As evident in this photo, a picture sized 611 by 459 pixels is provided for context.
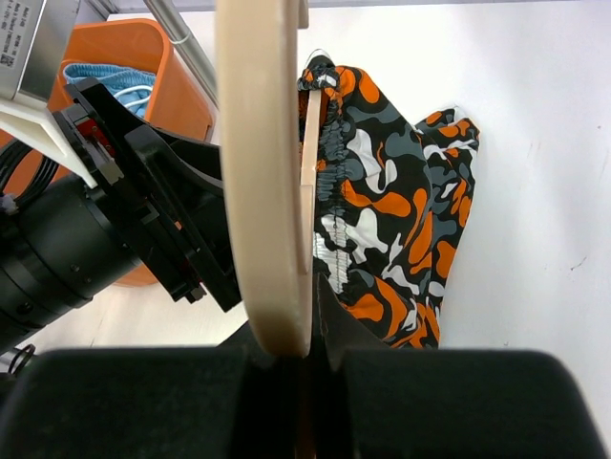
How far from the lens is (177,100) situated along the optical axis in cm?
52.5

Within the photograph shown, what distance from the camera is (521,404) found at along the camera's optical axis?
3.1 cm

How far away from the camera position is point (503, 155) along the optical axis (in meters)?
0.508

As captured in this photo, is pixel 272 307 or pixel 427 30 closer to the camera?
pixel 272 307

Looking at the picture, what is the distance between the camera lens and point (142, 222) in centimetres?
17.1

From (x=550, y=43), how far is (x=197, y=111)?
1.763 ft

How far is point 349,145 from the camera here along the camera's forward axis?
0.772 feet

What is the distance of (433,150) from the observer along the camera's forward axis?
454 mm

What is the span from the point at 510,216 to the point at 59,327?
0.708 m

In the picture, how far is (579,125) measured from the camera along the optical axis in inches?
19.44

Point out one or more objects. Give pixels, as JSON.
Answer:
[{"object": "shorts", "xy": [382, 201]}]

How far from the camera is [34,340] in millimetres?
615

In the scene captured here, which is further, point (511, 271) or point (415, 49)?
point (415, 49)

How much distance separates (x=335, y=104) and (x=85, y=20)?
87.8cm

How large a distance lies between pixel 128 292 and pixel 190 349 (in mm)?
633

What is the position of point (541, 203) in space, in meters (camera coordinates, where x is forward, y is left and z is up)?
(0.477, -0.299, 0.039)

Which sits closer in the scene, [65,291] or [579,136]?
[65,291]

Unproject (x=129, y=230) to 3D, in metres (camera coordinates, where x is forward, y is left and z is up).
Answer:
(0.169, 0.082, 0.001)
